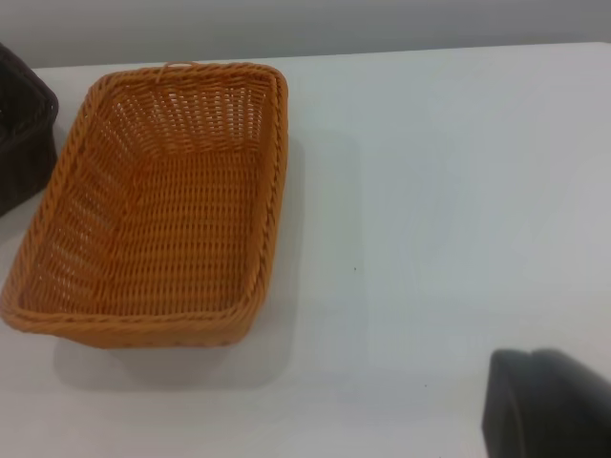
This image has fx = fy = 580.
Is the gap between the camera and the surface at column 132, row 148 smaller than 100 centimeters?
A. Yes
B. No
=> A
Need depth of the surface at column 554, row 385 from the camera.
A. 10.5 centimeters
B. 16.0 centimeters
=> A
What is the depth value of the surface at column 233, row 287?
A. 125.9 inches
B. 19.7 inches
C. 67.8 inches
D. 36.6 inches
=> B
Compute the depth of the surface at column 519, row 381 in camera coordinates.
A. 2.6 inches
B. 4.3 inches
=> B
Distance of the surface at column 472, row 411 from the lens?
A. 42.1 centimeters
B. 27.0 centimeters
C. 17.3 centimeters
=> A
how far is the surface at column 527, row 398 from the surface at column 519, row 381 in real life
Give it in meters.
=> 0.010 meters
